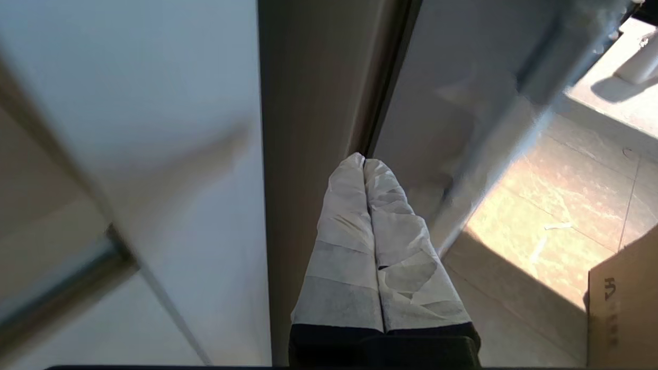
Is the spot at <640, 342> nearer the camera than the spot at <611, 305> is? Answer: Yes
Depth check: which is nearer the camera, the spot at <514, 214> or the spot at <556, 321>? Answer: The spot at <556, 321>, it seems.
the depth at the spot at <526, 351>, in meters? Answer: 1.17 m from the camera.
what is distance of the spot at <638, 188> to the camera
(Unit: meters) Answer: Roughly 1.74 m.
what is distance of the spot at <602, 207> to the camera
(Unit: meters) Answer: I'd say 1.63 m.
